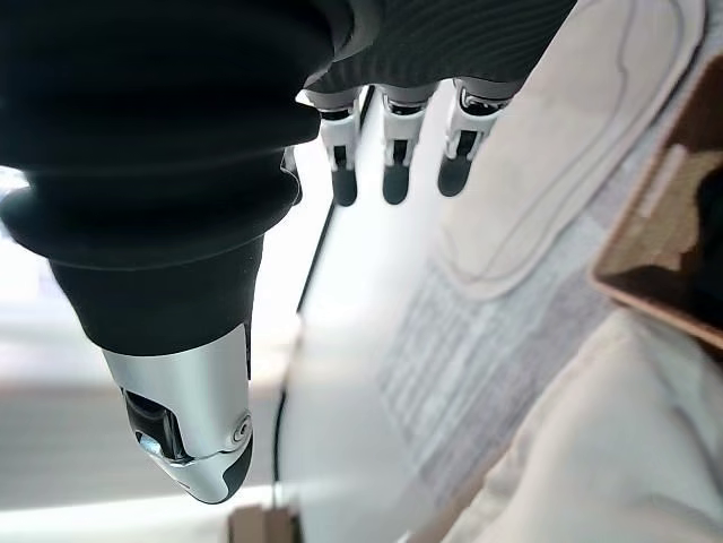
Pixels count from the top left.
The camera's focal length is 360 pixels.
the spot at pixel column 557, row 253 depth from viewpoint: 77.4 cm
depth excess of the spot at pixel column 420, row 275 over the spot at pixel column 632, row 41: 53.2 cm
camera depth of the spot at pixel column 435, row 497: 102.8 cm
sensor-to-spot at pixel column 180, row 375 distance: 6.3 cm
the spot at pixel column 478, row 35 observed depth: 8.8 cm
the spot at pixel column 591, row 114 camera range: 73.9 cm
